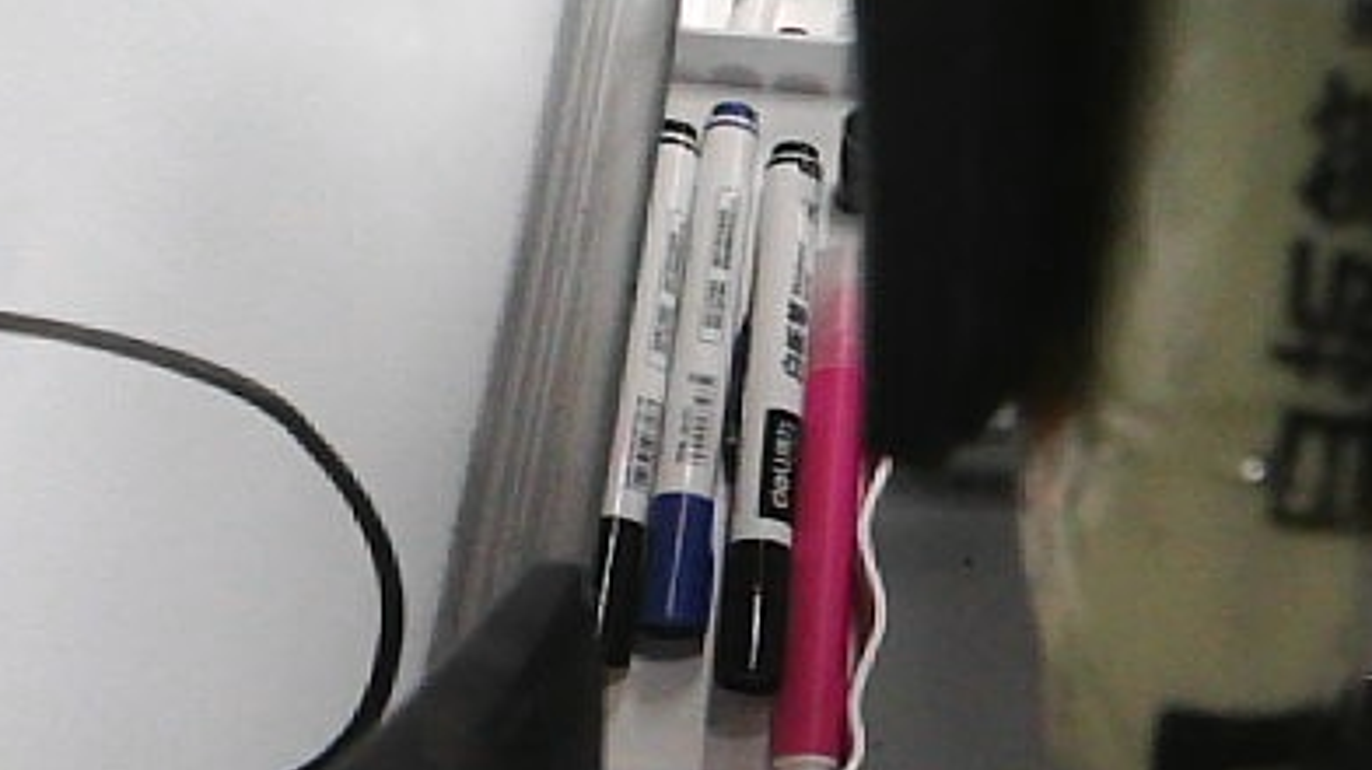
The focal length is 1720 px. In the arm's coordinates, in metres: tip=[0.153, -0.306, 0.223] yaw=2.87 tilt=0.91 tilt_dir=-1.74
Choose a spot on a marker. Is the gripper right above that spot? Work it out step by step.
Marker: at (1303, 131)
Going straight down, the gripper lands at: (881, 690)
Gap right in the picture ≈ 0.022 m
Gap up in the picture ≈ 0.009 m
Picture right, in the arm's axes = (cos(yaw), sin(yaw)) = (cos(2.87), sin(2.87)) = (-0.963, 0.268)
Picture up, in the arm's axes = (-sin(yaw), cos(yaw)) = (-0.268, -0.963)
Move = gap right * picture right + gap up * picture up = 0.022 * (-0.963, 0.268) + 0.009 * (-0.268, -0.963) = (-0.024, -0.003) m
Target = tip + move = (0.153, -0.306) + (-0.024, -0.003) = (0.129, -0.309) m
Distance to move = sqrt((-0.024)^2 + (-0.003)^2) = 0.024 m
Lined up (within 0.02 m)? 0.024 >= 0.02, so no
